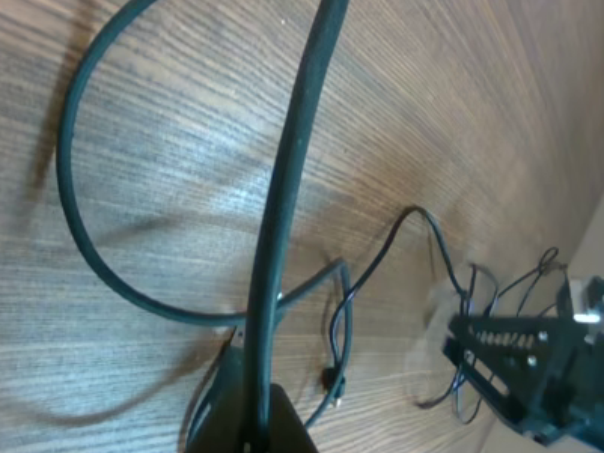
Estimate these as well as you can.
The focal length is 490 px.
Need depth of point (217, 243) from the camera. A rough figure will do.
0.19 m.
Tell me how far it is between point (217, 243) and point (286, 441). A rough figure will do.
About 0.13 m apart.
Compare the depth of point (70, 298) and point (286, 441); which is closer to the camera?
Point (286, 441) is closer.
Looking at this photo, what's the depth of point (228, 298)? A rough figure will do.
It's 0.21 m away.
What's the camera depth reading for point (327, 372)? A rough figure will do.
Around 0.31 m.
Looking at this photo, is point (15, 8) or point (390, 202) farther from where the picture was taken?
Farther: point (390, 202)
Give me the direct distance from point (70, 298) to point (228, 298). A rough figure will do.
The distance is about 0.07 m.
